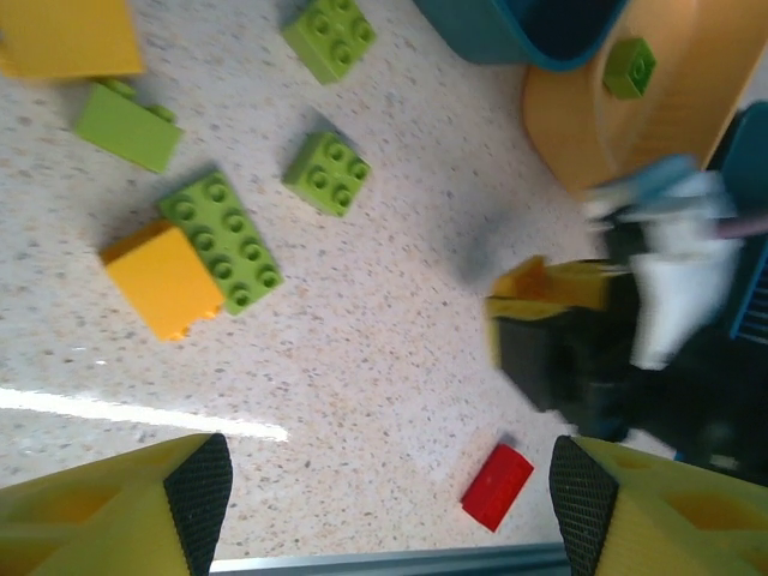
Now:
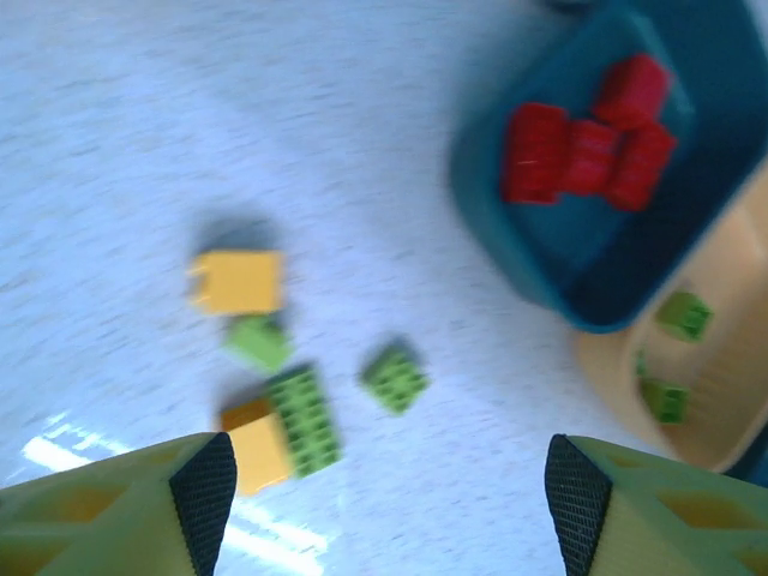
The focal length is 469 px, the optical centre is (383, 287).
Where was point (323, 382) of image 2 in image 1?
[238, 189]
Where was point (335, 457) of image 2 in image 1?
[275, 282]
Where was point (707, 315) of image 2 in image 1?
[651, 64]
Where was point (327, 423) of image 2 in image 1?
[255, 239]
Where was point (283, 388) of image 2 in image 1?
[186, 197]
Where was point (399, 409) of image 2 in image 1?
[341, 210]
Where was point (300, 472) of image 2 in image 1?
[236, 303]
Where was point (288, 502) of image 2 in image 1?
[230, 346]
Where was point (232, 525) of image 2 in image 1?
[166, 386]
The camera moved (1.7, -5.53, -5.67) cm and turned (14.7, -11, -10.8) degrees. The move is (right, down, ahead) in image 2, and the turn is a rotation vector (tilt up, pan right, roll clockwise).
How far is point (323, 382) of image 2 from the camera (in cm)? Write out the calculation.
In image 1: (238, 189)
Lens distortion: small
Without the rotation = (238, 189) rotated by (-14.7, 11, 10.8) degrees = (343, 296)
Shift in y = 296 − 382 = -86 px
Pixels from centre = 296 − 287 = 9 px
Depth = (focal length × move down − pixels from centre × move ahead) ÷ shift = (469 × (-5.53) − 9 × (-5.67)) ÷ (-86) = (-2593.57 − (-51.03)) ÷ (-86) = -2542.54 ÷ (-86) = 29.6 cm
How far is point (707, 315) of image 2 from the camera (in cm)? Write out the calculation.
In image 1: (651, 64)
Lens distortion: small
Without the rotation = (651, 64) rotated by (-14.7, 11, 10.8) degrees = (789, 241)
Shift in x = 789 − 707 = 82 px
Pixels from centre = 789 − 383 = 406 px
Depth = (focal length × move right − pixels from centre × move ahead) ÷ shift = (469 × 1.7 − 406 × (-5.67)) ÷ 82 = (797.3 − (-2302.02)) ÷ 82 = 3099.32 ÷ 82 = 37.8 cm
